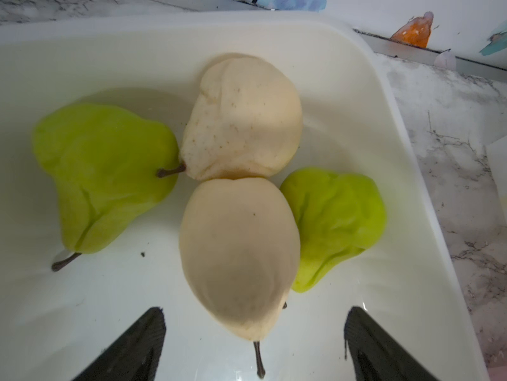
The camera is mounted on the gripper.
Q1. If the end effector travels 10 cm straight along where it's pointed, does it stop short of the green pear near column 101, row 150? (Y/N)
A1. N

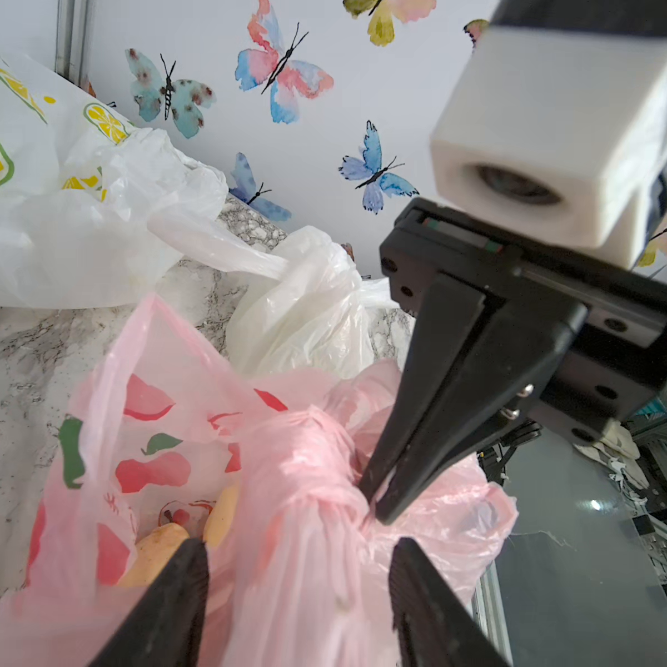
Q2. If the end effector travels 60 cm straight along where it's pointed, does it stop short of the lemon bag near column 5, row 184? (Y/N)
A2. N

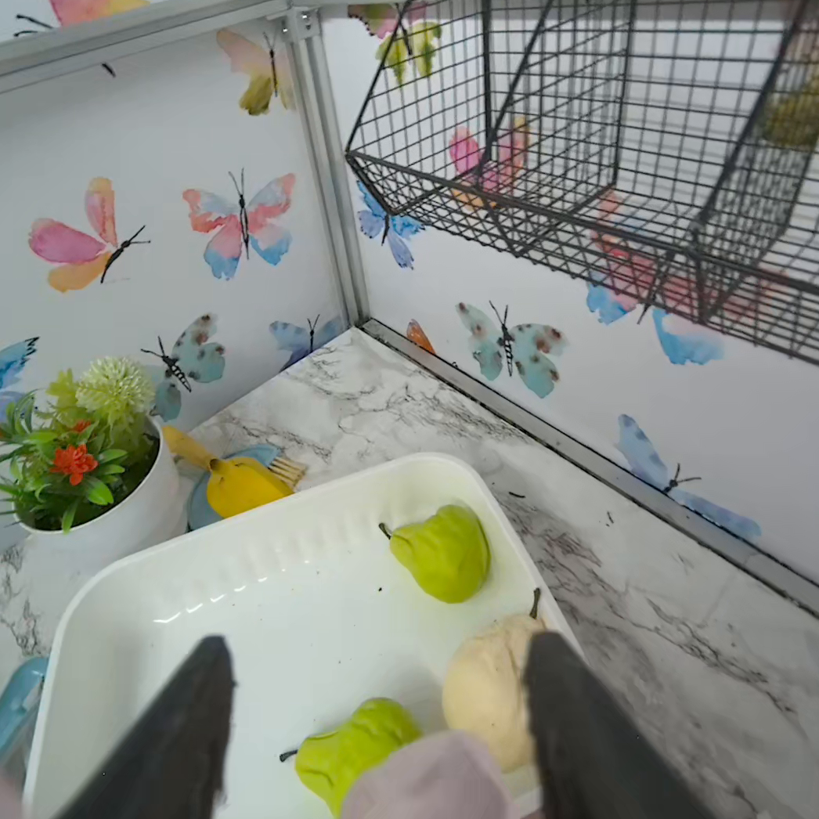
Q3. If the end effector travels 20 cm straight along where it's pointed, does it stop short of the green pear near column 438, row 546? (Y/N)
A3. Y

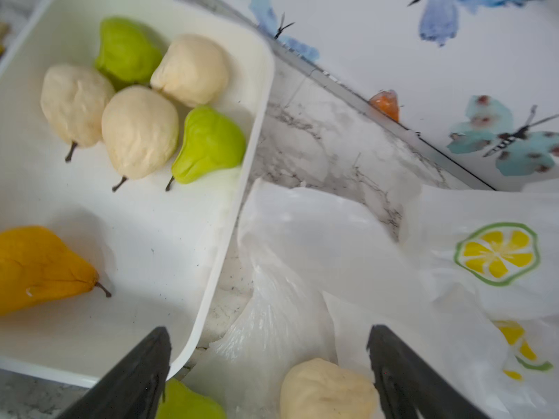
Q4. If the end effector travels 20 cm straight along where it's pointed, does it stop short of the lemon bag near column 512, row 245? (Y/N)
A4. N

